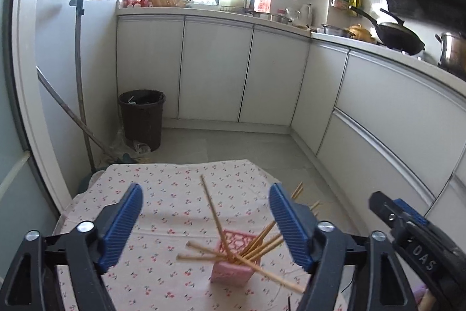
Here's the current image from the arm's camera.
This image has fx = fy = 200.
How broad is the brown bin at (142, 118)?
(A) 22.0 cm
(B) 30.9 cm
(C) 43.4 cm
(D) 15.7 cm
(A)
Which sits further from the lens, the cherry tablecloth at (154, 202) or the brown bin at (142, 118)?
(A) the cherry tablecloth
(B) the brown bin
(B)
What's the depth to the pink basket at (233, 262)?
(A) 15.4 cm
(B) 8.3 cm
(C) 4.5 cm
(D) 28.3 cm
(D)
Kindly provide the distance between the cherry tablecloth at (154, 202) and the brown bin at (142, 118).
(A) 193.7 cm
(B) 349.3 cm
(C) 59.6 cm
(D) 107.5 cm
(C)
